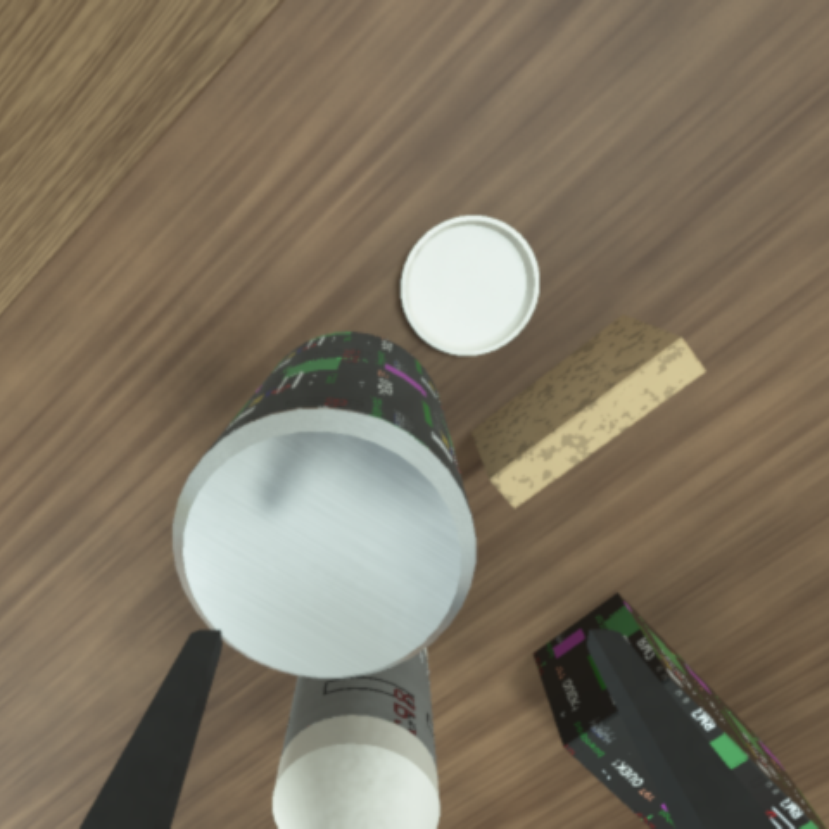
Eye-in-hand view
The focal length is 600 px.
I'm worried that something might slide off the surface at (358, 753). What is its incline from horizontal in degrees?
58
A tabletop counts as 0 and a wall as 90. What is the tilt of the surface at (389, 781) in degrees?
57
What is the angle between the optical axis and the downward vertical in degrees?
18
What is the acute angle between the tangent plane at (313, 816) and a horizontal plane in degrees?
57
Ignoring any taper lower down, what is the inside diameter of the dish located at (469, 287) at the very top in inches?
2
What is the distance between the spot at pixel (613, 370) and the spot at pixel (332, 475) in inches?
4
